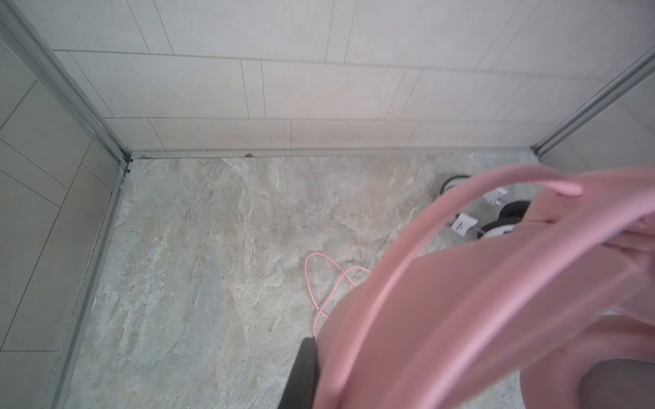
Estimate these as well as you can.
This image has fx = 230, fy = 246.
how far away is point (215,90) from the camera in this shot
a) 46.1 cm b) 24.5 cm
a
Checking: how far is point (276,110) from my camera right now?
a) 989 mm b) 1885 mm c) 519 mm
c
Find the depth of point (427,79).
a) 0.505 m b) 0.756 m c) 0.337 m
a
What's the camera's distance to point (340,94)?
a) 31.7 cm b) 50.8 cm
b
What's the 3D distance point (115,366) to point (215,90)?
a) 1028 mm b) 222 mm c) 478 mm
c
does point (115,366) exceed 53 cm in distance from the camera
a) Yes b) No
b
